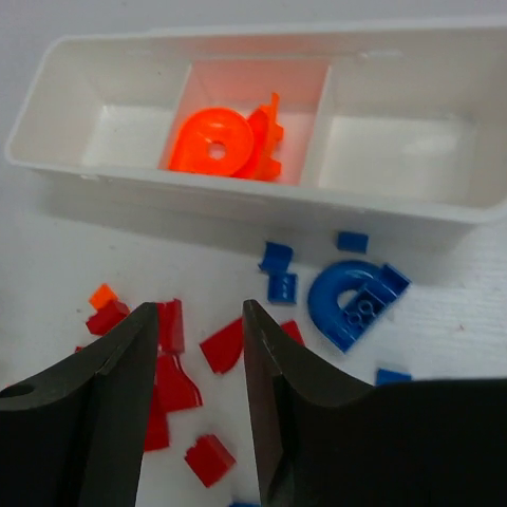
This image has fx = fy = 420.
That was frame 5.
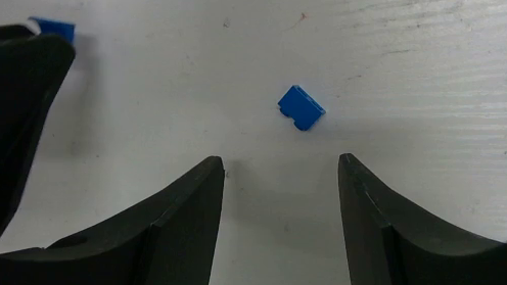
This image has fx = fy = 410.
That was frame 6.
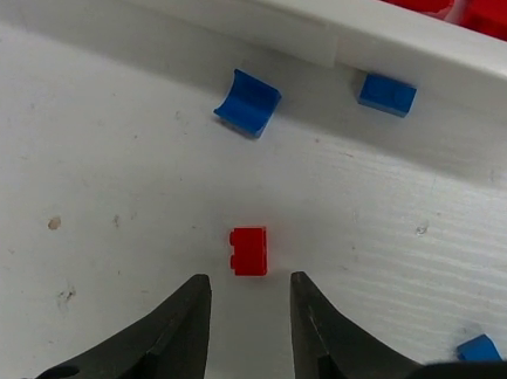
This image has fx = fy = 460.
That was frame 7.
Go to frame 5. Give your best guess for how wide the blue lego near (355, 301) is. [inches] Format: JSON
{"answer_in": 1.8}
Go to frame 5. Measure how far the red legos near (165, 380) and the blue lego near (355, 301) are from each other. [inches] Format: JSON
{"answer_in": 4.4}
